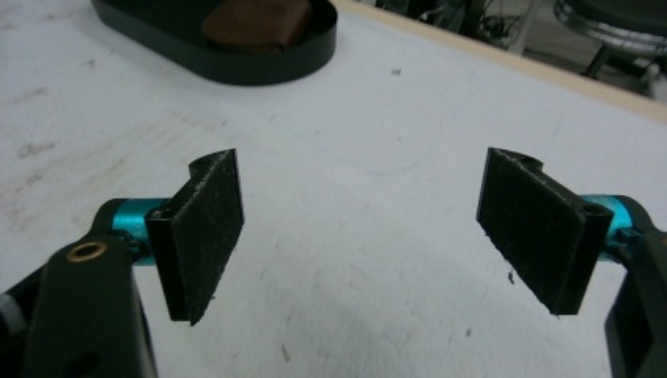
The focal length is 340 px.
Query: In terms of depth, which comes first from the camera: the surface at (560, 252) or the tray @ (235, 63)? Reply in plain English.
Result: Pretty sure it's the surface at (560, 252).
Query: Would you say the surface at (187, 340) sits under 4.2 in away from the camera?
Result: no
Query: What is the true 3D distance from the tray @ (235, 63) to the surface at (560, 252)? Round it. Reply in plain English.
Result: Approximately 10 in.
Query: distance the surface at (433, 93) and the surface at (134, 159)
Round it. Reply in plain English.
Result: About 9 in apart.
